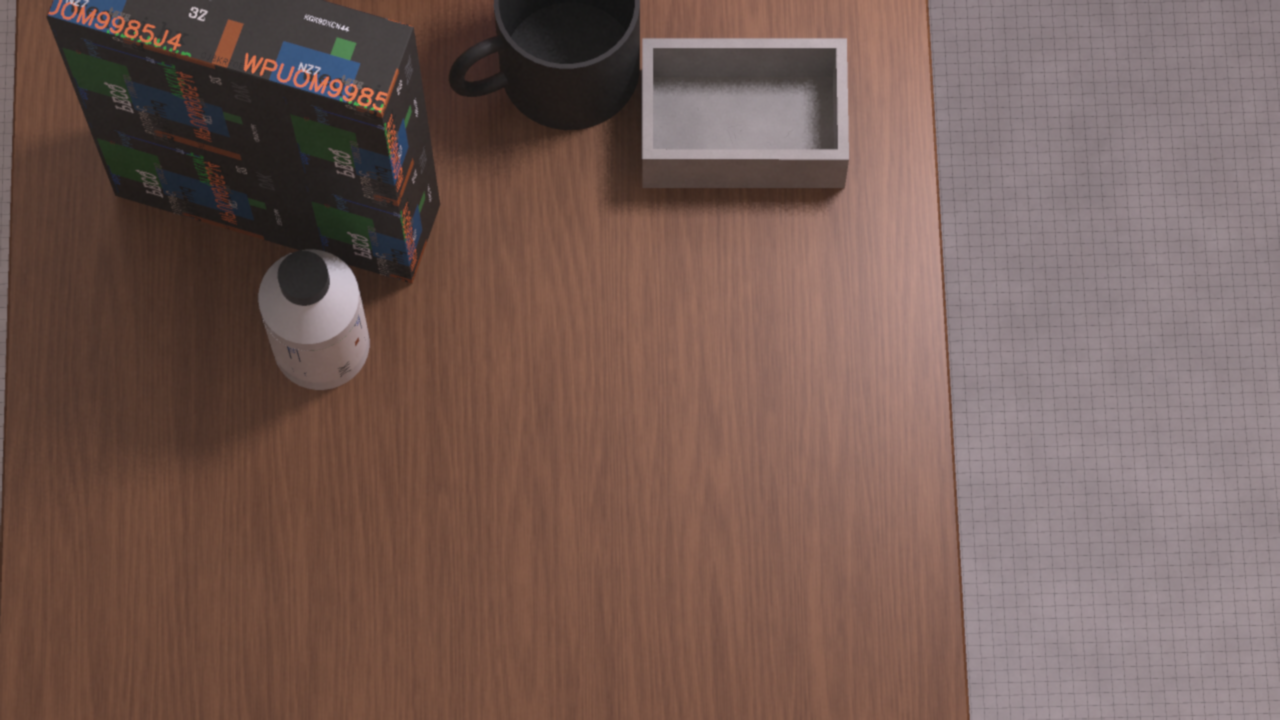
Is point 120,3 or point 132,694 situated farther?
point 132,694

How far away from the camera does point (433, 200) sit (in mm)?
2246

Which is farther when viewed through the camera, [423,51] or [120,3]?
[423,51]

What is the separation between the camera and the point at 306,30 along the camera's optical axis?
6.601 ft

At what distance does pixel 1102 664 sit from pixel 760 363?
92.9 cm

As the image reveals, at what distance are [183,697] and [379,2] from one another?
1.538ft

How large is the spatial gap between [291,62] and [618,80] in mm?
302

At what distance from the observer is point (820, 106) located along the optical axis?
7.527 ft

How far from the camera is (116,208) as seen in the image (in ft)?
7.468

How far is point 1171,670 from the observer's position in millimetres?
3075

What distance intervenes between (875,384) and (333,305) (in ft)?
1.128

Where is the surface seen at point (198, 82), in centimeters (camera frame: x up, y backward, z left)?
(15.7, -203.9, 24.9)

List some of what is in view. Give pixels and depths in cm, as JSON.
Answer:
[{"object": "tray", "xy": [744, 113], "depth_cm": 229.3}, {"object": "mug", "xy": [559, 59], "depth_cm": 230.4}]

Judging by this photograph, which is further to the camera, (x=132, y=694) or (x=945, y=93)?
(x=945, y=93)

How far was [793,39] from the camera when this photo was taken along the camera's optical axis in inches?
88.95

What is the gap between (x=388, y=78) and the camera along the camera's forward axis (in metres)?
2.003

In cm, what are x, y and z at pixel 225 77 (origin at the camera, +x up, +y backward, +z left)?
(15.8, -201.8, 23.1)

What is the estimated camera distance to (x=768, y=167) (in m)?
2.247
